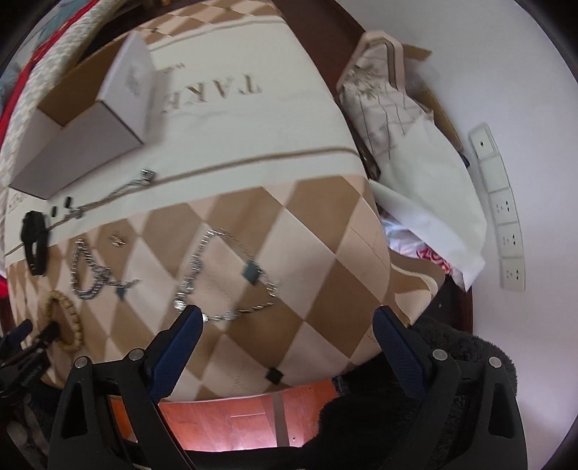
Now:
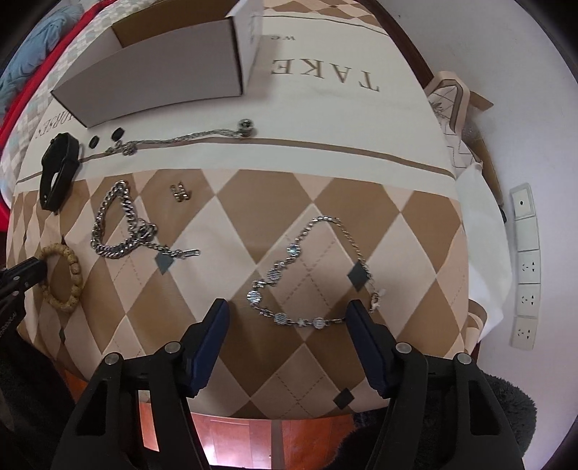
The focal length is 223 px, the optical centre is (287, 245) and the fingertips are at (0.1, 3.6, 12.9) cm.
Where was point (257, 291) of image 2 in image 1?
[181, 300]
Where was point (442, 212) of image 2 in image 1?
[334, 192]
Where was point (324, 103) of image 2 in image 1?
[207, 127]
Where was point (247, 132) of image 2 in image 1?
[149, 178]
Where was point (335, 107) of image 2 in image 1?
[216, 127]
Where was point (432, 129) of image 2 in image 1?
[324, 109]
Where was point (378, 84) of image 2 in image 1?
[259, 85]
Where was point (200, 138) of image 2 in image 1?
[121, 192]
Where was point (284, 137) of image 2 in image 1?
[177, 173]
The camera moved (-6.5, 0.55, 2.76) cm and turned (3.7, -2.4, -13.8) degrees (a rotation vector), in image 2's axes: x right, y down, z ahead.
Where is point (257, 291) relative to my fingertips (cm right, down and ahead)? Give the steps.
Same point in image 1: (181, 300)
Lens distortion: too large to triangulate
Depth by eye ≈ 12.4 cm
Right of the camera = (x - centre x) · depth / focal length = (257 - 287) · 12.4 / 223 = -1.7 cm
Down from the camera = (y - centre y) · depth / focal length = (291 - 245) · 12.4 / 223 = 2.6 cm
Offset = (right, down, depth) - fingertips = (-1.7, 2.6, 12.4) - (0.1, 3.6, 12.9) = (-1.8, -1.0, -0.5) cm
Between the fingers? maybe
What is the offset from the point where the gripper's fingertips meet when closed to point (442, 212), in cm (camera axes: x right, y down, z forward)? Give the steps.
Same point in image 1: (334, 192)
Lens distortion: too large to triangulate
Depth by eye ≈ 13.5 cm
Right of the camera ≈ 11.5 cm
Down from the camera ≈ -2.5 cm
Offset = (right, down, depth) - fingertips = (11.5, -2.5, 13.5) - (0.1, 3.6, 12.9) = (11.4, -6.1, 0.6) cm
Between the fingers? no
